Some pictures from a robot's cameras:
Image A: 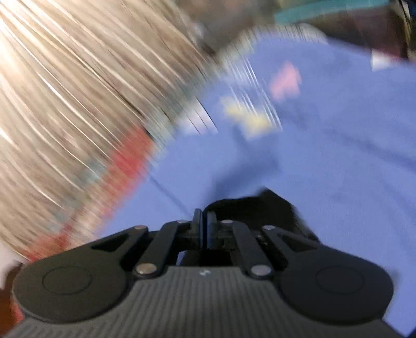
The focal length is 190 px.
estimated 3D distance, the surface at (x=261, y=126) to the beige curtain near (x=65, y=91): 0.96 m.
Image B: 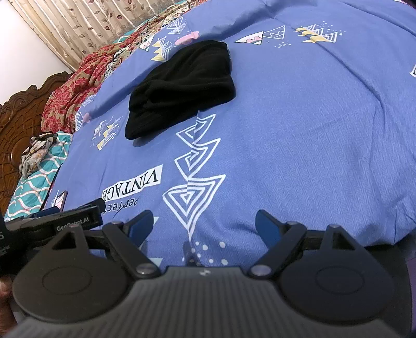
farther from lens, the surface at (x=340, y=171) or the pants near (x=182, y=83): The pants near (x=182, y=83).
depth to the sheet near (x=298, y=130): 0.20 m.
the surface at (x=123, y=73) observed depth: 0.58 m.
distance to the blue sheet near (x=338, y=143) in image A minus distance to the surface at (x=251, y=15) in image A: -0.25 m.
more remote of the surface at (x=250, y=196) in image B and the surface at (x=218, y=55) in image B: The surface at (x=218, y=55) in image B.
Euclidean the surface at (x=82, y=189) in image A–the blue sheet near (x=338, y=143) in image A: 0.95 m.
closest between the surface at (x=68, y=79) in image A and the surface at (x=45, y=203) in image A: The surface at (x=68, y=79) in image A.
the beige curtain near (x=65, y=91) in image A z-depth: 0.72 m.
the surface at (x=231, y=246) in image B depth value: 0.17 m.
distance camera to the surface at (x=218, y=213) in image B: 0.19 m.
